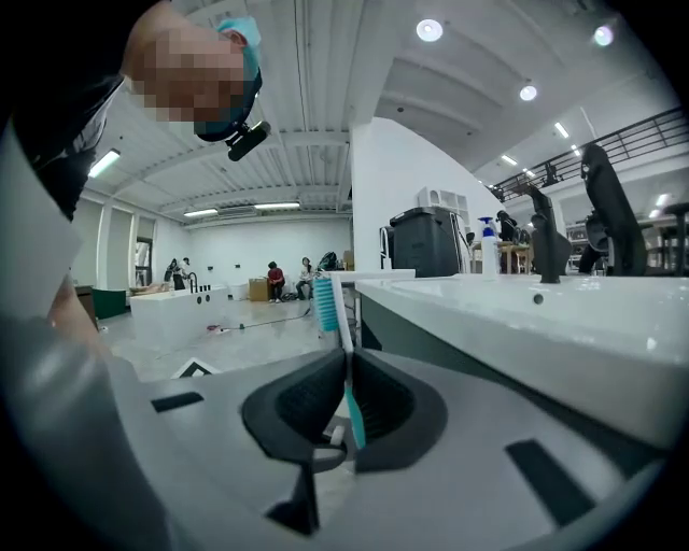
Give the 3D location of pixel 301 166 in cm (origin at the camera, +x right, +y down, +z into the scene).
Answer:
(-96.7, -213.9, 291.1)

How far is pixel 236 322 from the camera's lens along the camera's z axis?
2372 millimetres

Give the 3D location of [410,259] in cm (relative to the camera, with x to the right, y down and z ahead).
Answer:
(55.4, -10.4, 142.3)

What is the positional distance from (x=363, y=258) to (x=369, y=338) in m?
1.269

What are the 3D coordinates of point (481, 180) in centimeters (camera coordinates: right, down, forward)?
(618.3, -426.8, 577.9)

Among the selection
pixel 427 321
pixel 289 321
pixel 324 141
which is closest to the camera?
pixel 427 321

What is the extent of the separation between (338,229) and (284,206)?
5.958 ft

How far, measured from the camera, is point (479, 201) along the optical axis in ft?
9.637

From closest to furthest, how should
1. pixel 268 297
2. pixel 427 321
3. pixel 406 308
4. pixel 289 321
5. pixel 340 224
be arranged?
pixel 427 321 → pixel 406 308 → pixel 289 321 → pixel 268 297 → pixel 340 224

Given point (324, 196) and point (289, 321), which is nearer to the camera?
point (289, 321)

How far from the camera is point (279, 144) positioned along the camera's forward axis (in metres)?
1.957

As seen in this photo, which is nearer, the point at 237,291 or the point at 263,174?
the point at 263,174

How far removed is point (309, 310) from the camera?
3.022 meters

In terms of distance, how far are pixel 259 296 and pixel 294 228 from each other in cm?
230.6

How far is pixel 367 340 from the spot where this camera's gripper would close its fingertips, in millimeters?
390

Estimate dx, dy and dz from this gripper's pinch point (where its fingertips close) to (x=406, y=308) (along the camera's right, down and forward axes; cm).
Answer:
(7.5, -0.9, 8.1)

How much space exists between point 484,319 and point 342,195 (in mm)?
4244

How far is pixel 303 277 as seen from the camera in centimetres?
470.8

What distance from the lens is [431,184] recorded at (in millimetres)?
2753

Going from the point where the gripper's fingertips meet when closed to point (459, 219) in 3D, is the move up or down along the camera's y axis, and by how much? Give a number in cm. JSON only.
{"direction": "up", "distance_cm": 56.7}

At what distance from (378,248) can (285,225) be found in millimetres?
4115

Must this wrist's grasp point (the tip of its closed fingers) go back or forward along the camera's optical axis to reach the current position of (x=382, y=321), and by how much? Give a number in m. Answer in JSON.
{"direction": "forward", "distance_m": 0.198}

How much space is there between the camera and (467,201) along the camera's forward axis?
2.676m

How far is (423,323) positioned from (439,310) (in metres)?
0.029

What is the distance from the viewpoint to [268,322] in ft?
8.052

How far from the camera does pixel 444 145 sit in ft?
17.020

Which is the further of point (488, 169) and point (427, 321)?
point (488, 169)
